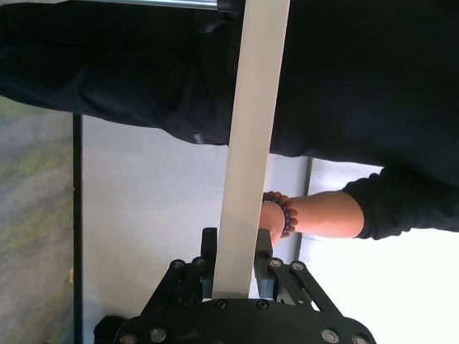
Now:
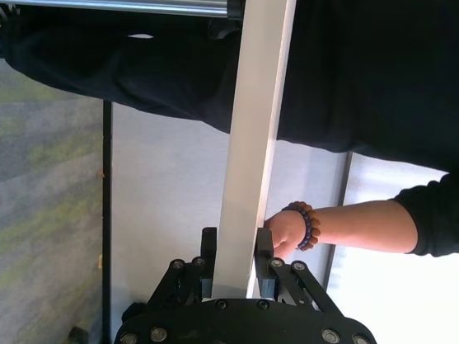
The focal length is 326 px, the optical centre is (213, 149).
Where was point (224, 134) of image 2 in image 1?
[190, 145]
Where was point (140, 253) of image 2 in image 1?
[112, 265]
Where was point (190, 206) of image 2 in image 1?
[161, 217]
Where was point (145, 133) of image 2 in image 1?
[115, 146]
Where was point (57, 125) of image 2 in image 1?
[25, 140]
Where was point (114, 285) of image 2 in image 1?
[86, 298]
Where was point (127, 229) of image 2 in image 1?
[98, 242]
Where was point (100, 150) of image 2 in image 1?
[71, 163]
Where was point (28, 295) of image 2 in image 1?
out of view
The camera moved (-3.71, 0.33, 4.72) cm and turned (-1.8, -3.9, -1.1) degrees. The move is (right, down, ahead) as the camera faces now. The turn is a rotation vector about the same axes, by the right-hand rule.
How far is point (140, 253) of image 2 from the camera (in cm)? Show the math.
Same point in image 1: (112, 265)
Lens distortion: small
Without the rotation = (112, 265) rotated by (1.8, 3.9, 1.1) degrees = (135, 250)
Disparity in x = 135 - 140 = -5 px, too small to triangulate
Depth ≈ 148.2 cm
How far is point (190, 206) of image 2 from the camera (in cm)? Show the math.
Same point in image 1: (161, 217)
Lens distortion: small
Without the rotation = (161, 217) rotated by (1.8, 3.9, 1.1) degrees = (183, 205)
Disparity in x = 183 - 190 = -7 px, too small to triangulate
Depth ≈ 136.1 cm
